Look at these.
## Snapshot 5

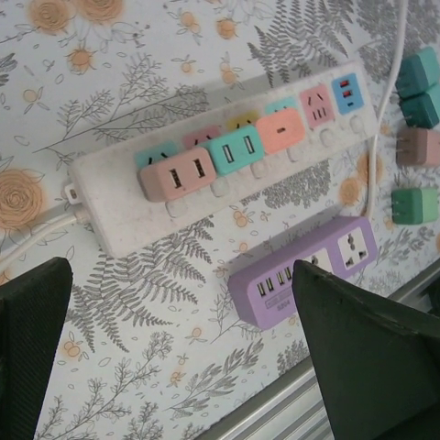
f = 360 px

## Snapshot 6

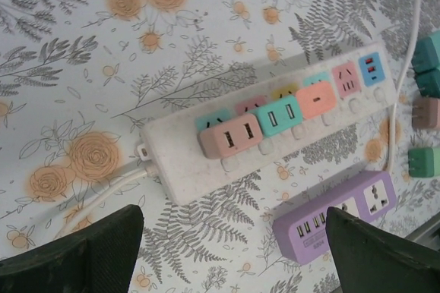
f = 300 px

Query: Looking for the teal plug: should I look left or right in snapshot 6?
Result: right
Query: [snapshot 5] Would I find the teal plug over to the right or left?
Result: right
